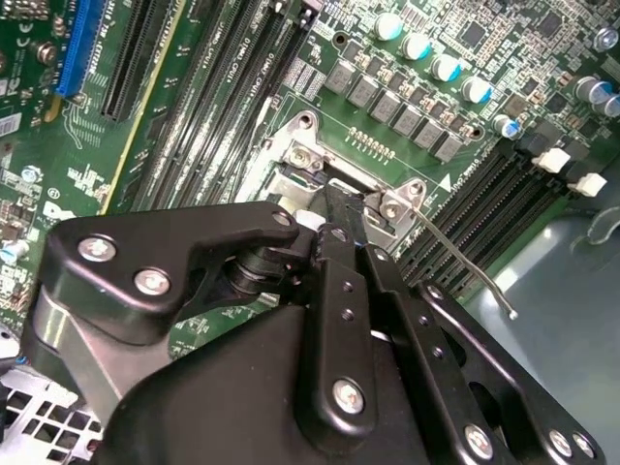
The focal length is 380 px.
Q: Depth order question: does the spot at (396, 368) come after the spot at (199, 379) going away from the camera? Yes or no?
A: yes
Q: Work out how far the spot at (292, 173) is from the camera's viewpoint. Round it.
A: Looks like 0.16 m.
Q: Estimate the camera's range to the spot at (500, 232). Round it.
A: Around 0.17 m.
Q: Checking: how far is the spot at (203, 264) from my camera right now? Round it.
A: About 0.09 m from the camera.
Q: 0.4 m: is the spot at (533, 326) farther than that from the camera? Yes or no?
A: no
Q: What's the distance from my viewpoint to the spot at (214, 275)? Round it.
A: Estimated at 0.10 m.
